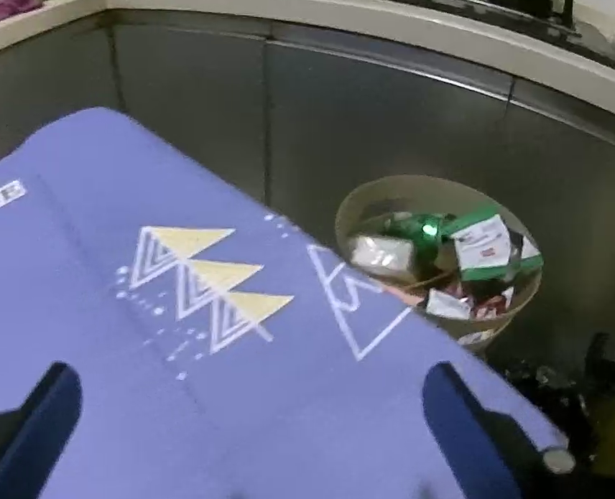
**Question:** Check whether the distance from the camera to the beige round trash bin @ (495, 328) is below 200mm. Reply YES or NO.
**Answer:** NO

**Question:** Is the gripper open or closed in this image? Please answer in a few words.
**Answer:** The gripper is open.

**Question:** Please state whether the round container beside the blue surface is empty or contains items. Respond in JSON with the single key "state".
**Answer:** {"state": "contains items"}

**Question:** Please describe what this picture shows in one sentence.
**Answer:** The picture shows a purple-blue surface decorated with white and yellow triangular patterns, beside a round beige bin holding discarded packaging and a green bottle-like object, with dark cabinet panels in the background and two dark gripper fingers in the foreground.

